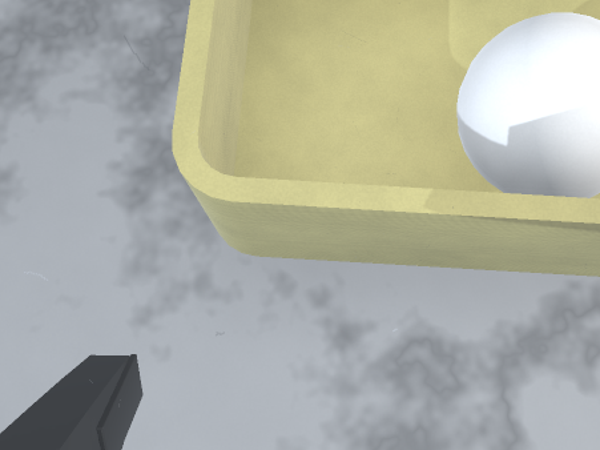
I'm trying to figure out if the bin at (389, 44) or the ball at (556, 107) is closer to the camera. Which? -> the ball
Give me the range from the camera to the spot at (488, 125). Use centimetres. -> It's roughly 20.1 centimetres from the lens.
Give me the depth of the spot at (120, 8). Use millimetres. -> Close to 274 millimetres.
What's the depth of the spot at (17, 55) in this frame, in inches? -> Roughly 10.6 inches.
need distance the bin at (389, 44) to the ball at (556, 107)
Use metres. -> Just about 0.096 metres.
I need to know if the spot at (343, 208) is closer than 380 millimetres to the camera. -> yes
